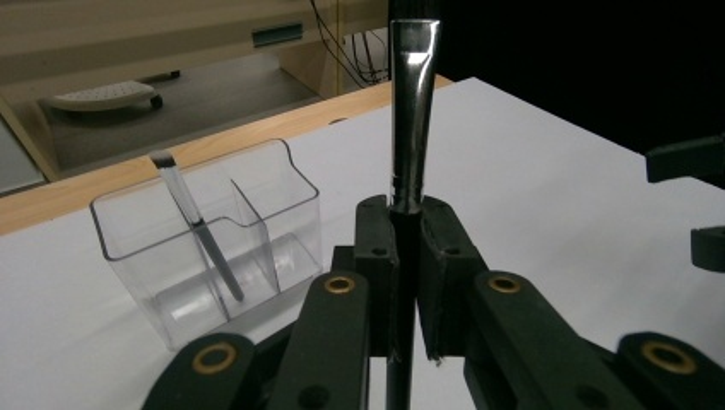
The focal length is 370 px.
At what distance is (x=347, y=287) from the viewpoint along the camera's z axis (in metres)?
0.07

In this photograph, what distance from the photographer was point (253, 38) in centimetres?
142.4

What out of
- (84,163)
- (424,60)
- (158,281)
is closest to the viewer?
(424,60)

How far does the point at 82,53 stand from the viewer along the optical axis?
1.12 metres

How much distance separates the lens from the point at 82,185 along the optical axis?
416 millimetres

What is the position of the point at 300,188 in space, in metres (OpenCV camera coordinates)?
(-0.048, -0.012, 0.280)

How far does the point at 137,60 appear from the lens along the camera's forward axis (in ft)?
4.01

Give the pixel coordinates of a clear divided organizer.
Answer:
[252, 243]

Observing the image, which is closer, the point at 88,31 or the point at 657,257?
the point at 657,257

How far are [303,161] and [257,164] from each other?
150 millimetres

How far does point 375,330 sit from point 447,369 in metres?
0.20

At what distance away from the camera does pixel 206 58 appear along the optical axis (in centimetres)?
135.7

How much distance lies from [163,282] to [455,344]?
7.63 inches

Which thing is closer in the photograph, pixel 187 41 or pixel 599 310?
pixel 599 310

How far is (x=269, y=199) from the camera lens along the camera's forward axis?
0.984 ft

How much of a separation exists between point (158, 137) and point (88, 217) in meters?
1.40

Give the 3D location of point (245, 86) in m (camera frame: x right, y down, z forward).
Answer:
(-0.622, -0.626, 1.949)

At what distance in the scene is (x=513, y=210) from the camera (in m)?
0.38
